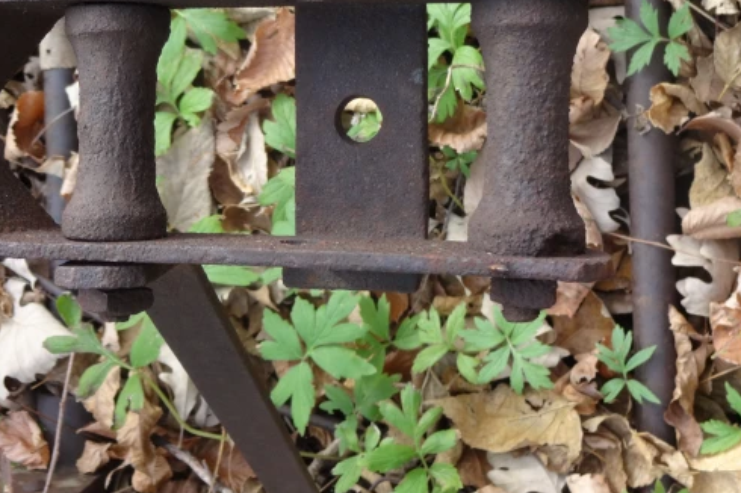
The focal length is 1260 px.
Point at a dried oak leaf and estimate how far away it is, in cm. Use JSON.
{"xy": [517, 422], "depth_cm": 92.7}
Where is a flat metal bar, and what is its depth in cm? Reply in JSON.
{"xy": [325, 148], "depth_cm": 66.4}
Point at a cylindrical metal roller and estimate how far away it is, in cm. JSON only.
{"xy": [527, 123], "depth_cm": 59.5}
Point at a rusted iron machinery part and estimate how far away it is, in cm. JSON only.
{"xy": [640, 133], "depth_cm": 91.0}
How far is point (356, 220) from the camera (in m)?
0.660
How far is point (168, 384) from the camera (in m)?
1.013
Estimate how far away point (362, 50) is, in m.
0.653
